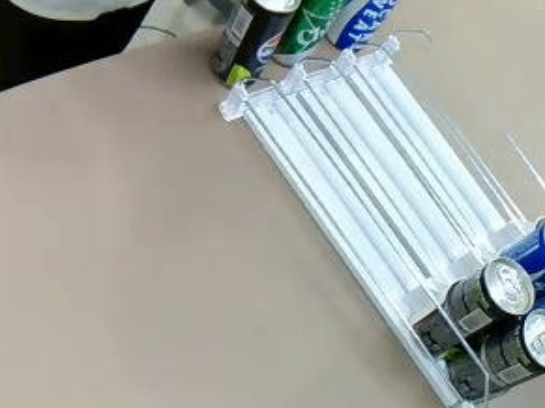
In this image, which is closer: the spot at (143,111) or the spot at (85,302)? Return JSON.
Answer: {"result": "spot at (85,302)"}
In this image, which is closer: the spot at (338,223) or the spot at (392,79)? Return JSON.
Answer: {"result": "spot at (338,223)"}
Report the depth value at the spot at (441,390). Give it in inches. Return JSON.
Answer: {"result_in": 23.6}
Compute the depth of the spot at (478,347) in camera coordinates. Give it in inches. Return JSON.
Answer: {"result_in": 22.0}
Estimate how far from the lens the spot at (255,186) is. Give it in inches. Return JSON.
Answer: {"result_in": 25.0}
